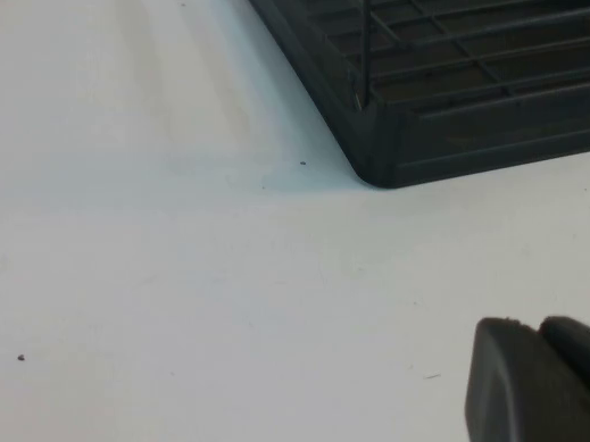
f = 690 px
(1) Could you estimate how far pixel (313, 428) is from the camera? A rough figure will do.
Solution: roughly 26cm
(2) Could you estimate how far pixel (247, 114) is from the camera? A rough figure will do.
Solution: roughly 43cm
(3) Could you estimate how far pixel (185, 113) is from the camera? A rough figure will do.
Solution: roughly 44cm
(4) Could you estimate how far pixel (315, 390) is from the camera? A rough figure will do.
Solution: roughly 27cm
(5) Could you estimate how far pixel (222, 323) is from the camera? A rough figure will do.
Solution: roughly 30cm
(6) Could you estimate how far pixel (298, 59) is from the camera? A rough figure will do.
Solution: roughly 45cm
